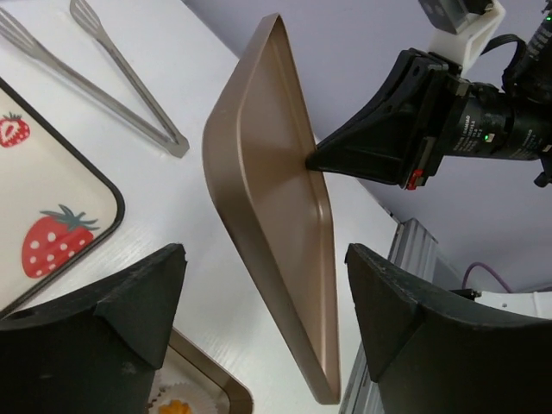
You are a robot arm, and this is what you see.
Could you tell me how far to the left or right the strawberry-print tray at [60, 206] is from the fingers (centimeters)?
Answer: Seen from the wrist camera, the strawberry-print tray at [60, 206] is offset from the fingertips by 23.3 centimeters left.
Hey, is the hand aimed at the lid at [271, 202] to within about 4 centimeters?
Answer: yes
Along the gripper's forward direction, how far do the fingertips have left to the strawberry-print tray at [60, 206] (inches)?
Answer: Counting only the direction the gripper points, the strawberry-print tray at [60, 206] is ahead of the jaw tips by 6.1 inches.
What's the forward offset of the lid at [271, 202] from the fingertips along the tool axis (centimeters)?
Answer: Projected onto the approach axis, the distance from the fingertips to the lid at [271, 202] comes to 4.2 centimeters.
